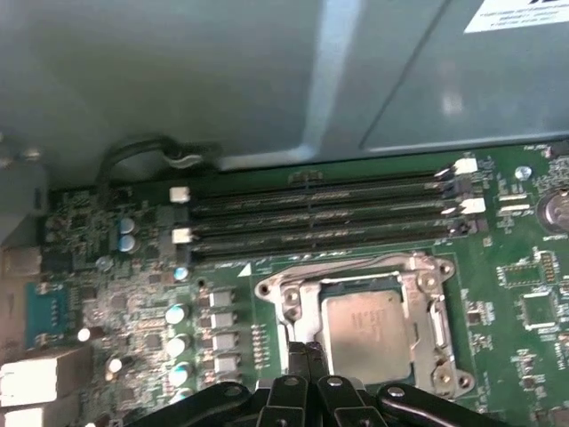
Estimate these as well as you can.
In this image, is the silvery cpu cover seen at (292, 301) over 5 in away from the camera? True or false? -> True.
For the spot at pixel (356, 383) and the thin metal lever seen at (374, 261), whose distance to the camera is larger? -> That's the thin metal lever seen at (374, 261).
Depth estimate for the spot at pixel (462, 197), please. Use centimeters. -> Roughly 17 cm.
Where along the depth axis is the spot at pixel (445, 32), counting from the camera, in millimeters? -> It's about 94 mm away.
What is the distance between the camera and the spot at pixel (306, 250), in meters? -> 0.18 m from the camera.
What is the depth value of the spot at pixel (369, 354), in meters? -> Approximately 0.17 m.
